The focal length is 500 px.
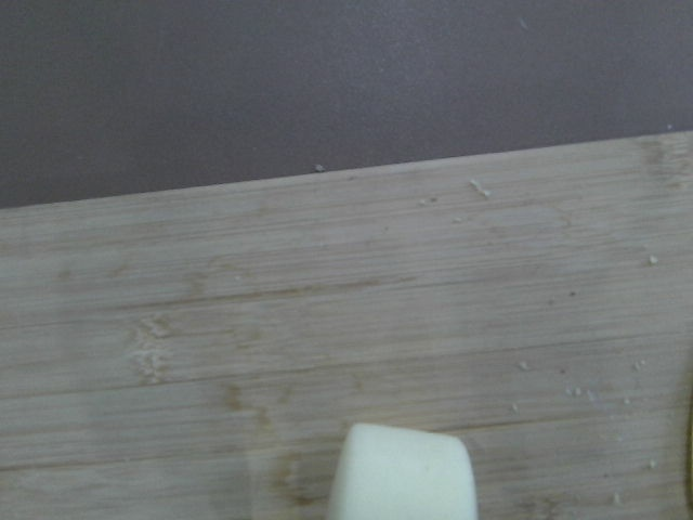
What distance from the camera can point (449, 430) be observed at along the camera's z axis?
15.5 cm

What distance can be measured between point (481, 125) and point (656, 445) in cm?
11.9

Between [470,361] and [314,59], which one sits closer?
[470,361]

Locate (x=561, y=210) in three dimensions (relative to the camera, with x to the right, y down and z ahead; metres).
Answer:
(0.069, -0.015, 0.161)

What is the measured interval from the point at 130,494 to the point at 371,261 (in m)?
0.105

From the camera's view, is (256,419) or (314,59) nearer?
(256,419)

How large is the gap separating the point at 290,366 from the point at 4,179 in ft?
0.436

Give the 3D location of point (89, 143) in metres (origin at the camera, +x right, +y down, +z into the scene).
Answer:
(-0.098, -0.044, 0.190)

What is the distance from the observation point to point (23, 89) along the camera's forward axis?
0.194 metres

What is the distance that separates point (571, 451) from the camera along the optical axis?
6.00 inches

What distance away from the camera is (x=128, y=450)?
0.516 ft

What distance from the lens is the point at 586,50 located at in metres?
0.185

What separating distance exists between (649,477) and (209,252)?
0.502 feet

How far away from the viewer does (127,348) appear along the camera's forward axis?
161 mm

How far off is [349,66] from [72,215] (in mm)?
112

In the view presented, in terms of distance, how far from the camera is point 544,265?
0.159 metres

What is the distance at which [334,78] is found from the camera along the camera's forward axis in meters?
0.189

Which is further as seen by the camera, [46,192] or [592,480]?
[46,192]

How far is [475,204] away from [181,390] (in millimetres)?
112

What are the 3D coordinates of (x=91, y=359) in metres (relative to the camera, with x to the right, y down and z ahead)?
(-0.083, 0.033, 0.161)

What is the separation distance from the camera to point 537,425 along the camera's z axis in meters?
0.154
